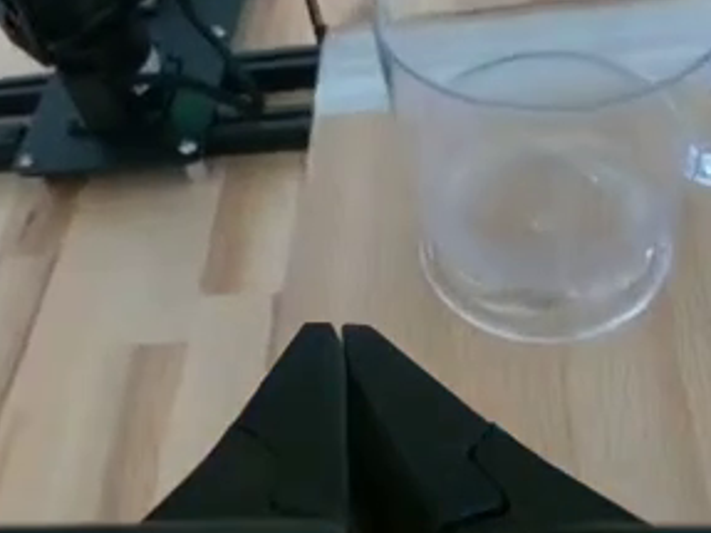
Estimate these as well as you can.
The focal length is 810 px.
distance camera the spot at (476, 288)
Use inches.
8.9 inches
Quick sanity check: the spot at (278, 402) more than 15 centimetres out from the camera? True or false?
false
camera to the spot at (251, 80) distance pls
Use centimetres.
49.0 centimetres
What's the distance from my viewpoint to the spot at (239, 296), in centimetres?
42.1 centimetres
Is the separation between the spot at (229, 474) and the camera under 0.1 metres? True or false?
true
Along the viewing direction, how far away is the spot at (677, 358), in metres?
0.207 metres
